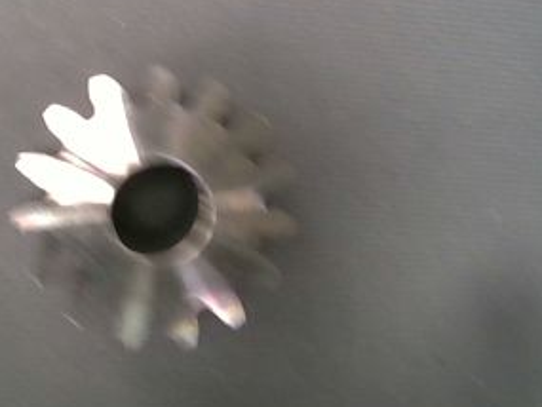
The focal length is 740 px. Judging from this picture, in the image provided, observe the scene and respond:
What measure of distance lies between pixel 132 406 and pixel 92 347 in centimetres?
1.2

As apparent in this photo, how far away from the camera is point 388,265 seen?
0.449 ft

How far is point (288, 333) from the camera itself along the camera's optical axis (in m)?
0.134

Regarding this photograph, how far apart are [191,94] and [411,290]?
5.3cm

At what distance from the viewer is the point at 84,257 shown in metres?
0.102

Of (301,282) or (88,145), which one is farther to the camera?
(301,282)

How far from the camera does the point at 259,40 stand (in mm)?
127

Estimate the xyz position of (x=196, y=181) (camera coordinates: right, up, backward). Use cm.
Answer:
(-1.1, 0.3, -10.4)

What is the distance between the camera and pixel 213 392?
13.1cm

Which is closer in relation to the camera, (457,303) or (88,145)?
(88,145)

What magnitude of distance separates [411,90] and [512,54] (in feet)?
0.067

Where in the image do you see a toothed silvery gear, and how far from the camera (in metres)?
(153, 210), 0.106 metres

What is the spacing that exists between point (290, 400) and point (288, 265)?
0.078 ft

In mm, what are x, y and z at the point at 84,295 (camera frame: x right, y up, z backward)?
(-32, -16, -124)

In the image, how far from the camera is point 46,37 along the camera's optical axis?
118mm

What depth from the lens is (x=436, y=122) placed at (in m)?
0.136

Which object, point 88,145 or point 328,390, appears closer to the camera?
point 88,145

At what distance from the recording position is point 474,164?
139 mm
